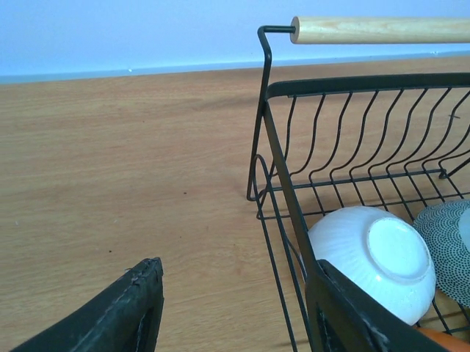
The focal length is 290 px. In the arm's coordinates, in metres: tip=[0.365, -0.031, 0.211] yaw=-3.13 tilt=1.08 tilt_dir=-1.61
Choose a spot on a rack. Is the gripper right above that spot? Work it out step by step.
Rack: pixel (372, 141)
Going straight down, the gripper lands at: (211, 341)
Gap right in the image ≈ 0.220 m
Gap up in the image ≈ 0.260 m
Image right, in the arm's axes = (cos(yaw), sin(yaw)) = (cos(-3.13), sin(-3.13)) = (-1.000, -0.012)
Image up, in the arm's axes = (-sin(yaw), cos(yaw)) = (0.012, -1.000)
Move = gap right * image right + gap up * image up = 0.220 * (-1.000, -0.012) + 0.260 * (0.012, -1.000) = (-0.217, -0.263) m
New position = tip + move = (0.365, -0.031) + (-0.217, -0.263) = (0.148, -0.294) m
Length of the move = sqrt((-0.217)^2 + (-0.263)^2) = 0.341 m
Lined up (within 0.02 m)? 0.341 >= 0.02, so no
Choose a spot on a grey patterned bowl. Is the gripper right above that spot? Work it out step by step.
Grey patterned bowl: pixel (443, 224)
Going straight down, the gripper lands at: (211, 341)
Gap right in the image ≈ 0.224 m
Gap up in the image ≈ 0.102 m
Image right, in the arm's axes = (cos(yaw), sin(yaw)) = (cos(-3.13), sin(-3.13)) = (-1.000, -0.012)
Image up, in the arm's axes = (-sin(yaw), cos(yaw)) = (0.012, -1.000)
Move = gap right * image right + gap up * image up = 0.224 * (-1.000, -0.012) + 0.102 * (0.012, -1.000) = (-0.223, -0.105) m
New position = tip + move = (0.365, -0.031) + (-0.223, -0.105) = (0.142, -0.136) m
Length of the move = sqrt((-0.223)^2 + (-0.105)^2) = 0.246 m
Lined up (within 0.02 m)? 0.246 >= 0.02, so no
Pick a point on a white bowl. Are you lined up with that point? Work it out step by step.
White bowl: pixel (379, 251)
Going straight down, the gripper lands at: (211, 341)
Gap right in the image ≈ 0.133 m
Gap up in the image ≈ 0.060 m
Image right, in the arm's axes = (cos(yaw), sin(yaw)) = (cos(-3.13), sin(-3.13)) = (-1.000, -0.012)
Image up, in the arm's axes = (-sin(yaw), cos(yaw)) = (0.012, -1.000)
Move = gap right * image right + gap up * image up = 0.133 * (-1.000, -0.012) + 0.060 * (0.012, -1.000) = (-0.132, -0.062) m
New position = tip + move = (0.365, -0.031) + (-0.132, -0.062) = (0.233, -0.093) m
Length of the move = sqrt((-0.132)^2 + (-0.062)^2) = 0.146 m
Lined up (within 0.02 m)? 0.146 >= 0.02, so no
